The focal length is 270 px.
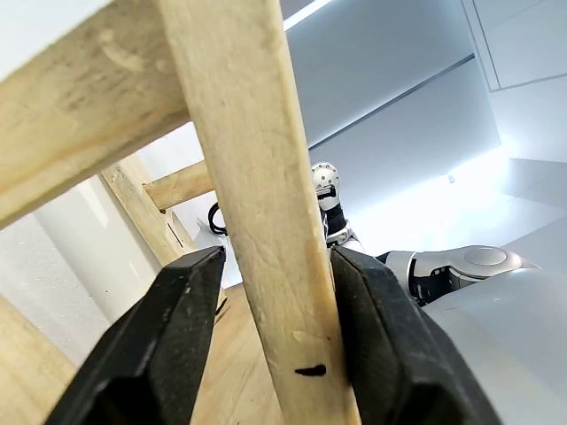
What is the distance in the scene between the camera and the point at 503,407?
0.157 m

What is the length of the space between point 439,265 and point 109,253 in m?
0.334

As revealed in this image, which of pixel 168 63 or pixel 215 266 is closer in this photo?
pixel 168 63

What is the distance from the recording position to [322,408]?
0.077m

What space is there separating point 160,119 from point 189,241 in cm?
24.7

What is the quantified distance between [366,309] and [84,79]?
0.091 m

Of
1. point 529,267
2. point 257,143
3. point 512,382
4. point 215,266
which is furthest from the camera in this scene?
point 529,267

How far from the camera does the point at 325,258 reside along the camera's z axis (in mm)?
67

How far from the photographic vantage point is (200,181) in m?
0.267

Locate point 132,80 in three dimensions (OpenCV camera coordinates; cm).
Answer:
(-3.7, -3.8, 6.7)

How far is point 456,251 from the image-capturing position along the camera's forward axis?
32.0 cm

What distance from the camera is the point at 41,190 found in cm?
7.7

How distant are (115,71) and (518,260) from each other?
0.358m

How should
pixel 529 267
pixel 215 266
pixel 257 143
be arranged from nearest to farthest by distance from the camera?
1. pixel 257 143
2. pixel 215 266
3. pixel 529 267

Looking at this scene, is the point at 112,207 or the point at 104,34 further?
the point at 112,207

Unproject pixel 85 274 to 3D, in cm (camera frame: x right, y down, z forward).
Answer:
(-13.1, 2.8, 17.8)

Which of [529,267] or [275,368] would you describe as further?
[529,267]

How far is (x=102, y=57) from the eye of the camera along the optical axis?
2.60 inches

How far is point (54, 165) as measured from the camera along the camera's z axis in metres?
0.074

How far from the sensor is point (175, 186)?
10.58 inches

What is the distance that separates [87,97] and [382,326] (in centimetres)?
9.1

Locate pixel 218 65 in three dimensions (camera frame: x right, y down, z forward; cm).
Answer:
(-1.4, -3.5, 5.6)
